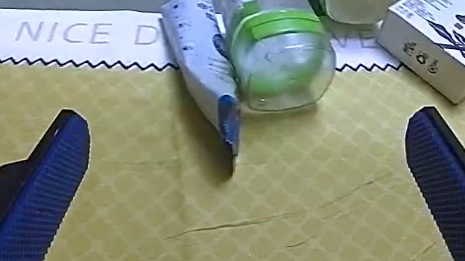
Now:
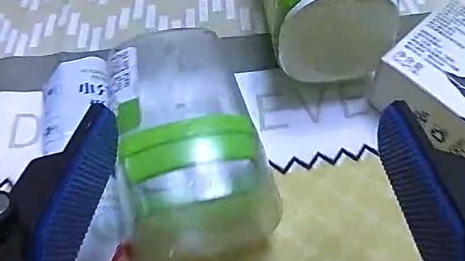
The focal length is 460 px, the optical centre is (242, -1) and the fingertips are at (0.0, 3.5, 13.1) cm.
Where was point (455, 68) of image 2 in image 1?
[433, 18]
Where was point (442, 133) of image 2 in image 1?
[423, 57]
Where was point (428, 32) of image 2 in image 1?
out of view
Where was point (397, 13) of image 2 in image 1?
out of view
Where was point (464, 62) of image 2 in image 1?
[438, 17]
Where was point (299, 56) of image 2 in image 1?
[338, 4]
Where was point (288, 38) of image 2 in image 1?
out of view
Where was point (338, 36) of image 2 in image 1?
out of view
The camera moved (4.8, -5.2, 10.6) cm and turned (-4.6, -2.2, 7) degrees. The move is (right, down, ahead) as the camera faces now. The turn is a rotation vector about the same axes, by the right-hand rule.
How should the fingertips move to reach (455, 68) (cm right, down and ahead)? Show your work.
Match in image 1: (433, 18)
Lens distortion: large, but it mostly cancels out here
Corrected for the turn = (433, 18) rotated by (4.6, 2.2, -7) degrees = (453, -44)
Parallax in y = -44 − 68 = -112 px
Pixels from centre = -44 − (-1) = -43 px
Depth = (focal length × move down − pixels from centre × move ahead) / parallax = (460 × (-5.2) − (-43) × 10.6) / (-112) = (-2392 − (-455.8)) / (-112) = -1936.2 / (-112) = 17.3 cm
Right of the camera ≈ 8.8 cm
Down from the camera ≈ 2.8 cm
Offset = (right, down, depth) − fingertips = (8.8, 2.8, 17.3) − (0.0, 3.5, 13.1) = (8.8, -0.7, 4.2) cm
Between the fingers? no
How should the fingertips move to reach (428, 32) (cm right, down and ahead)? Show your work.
Match in image 1: out of view, so can't triangulate
Depth by eye ≈ 17.9 cm
Right of the camera ≈ 7.7 cm
Down from the camera ≈ 1.4 cm
Offset = (right, down, depth) − fingertips = (7.7, 1.4, 17.9) − (0.0, 3.5, 13.1) = (7.7, -2.1, 4.8) cm
Between the fingers? no
